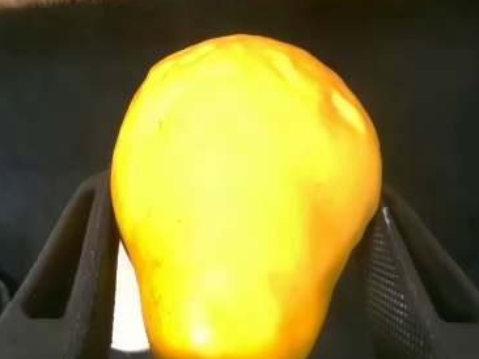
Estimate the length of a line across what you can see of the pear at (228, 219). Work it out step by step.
Physical span ≈ 6.1 cm
Opposite edges: (111, 165), (340, 271)
Span in pixels = √((340 − 111)² + (271 − 165)²) = 252 px
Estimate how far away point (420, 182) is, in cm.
21.0
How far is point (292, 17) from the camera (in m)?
0.19
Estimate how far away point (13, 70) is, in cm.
21.1
